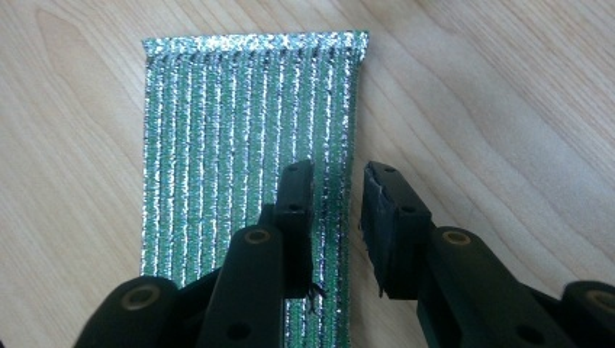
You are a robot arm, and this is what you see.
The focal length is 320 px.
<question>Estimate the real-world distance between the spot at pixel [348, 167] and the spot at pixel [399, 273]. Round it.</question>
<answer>4 cm</answer>
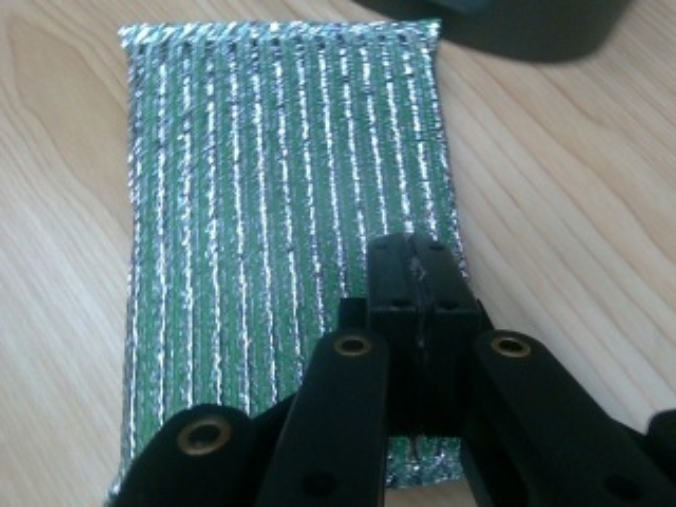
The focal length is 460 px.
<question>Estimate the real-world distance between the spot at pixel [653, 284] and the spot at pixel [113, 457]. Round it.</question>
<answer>15 cm</answer>
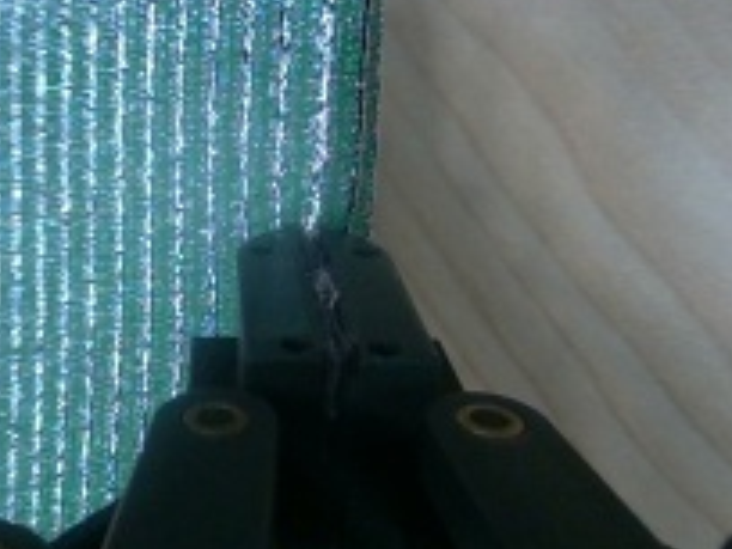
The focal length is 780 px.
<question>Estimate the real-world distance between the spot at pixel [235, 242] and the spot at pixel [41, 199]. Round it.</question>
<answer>4 cm</answer>
